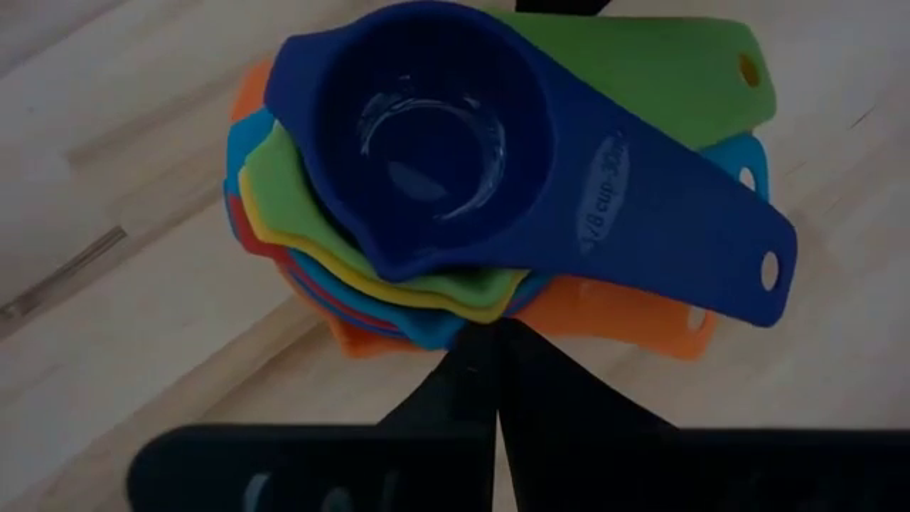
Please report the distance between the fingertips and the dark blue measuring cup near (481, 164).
1.6 inches
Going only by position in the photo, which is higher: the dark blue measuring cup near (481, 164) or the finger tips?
the dark blue measuring cup near (481, 164)
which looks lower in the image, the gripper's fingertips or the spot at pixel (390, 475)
the spot at pixel (390, 475)
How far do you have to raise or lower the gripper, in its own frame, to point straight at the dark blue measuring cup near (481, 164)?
up 1.6 inches
